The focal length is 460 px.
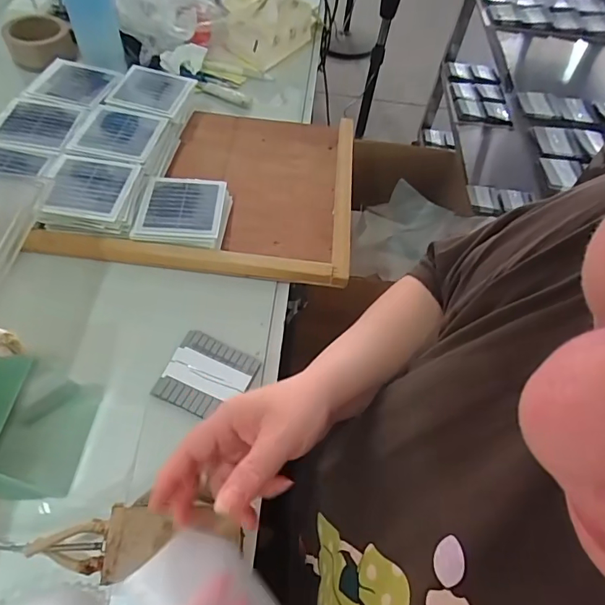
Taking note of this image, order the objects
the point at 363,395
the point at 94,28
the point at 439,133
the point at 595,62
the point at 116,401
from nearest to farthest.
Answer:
the point at 363,395
the point at 116,401
the point at 94,28
the point at 595,62
the point at 439,133

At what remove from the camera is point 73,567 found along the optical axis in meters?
0.341

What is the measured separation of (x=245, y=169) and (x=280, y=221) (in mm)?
105

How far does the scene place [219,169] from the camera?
63.6 centimetres

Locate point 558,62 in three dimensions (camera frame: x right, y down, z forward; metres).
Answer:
(1.000, -0.938, 1.780)

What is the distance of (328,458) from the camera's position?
398mm

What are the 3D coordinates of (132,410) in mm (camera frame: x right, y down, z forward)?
(-162, 103, 433)

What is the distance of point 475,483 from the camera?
249mm

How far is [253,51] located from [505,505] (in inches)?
30.91

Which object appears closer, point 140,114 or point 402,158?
point 140,114

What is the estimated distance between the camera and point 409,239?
1168 mm

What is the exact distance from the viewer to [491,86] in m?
1.637

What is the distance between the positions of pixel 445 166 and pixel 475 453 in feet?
3.306

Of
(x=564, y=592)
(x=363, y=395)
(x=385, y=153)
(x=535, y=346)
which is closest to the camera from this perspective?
(x=564, y=592)

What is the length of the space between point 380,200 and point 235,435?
37.53 inches

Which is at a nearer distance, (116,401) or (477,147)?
(116,401)

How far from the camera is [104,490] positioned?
39.4 cm

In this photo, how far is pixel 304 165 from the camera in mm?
634

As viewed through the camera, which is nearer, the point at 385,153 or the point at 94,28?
the point at 94,28

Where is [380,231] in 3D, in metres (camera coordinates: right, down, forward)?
(0.201, -0.185, 1.180)

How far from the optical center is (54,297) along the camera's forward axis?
0.470m

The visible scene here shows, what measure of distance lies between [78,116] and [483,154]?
1253 mm

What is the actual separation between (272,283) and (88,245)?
0.217m
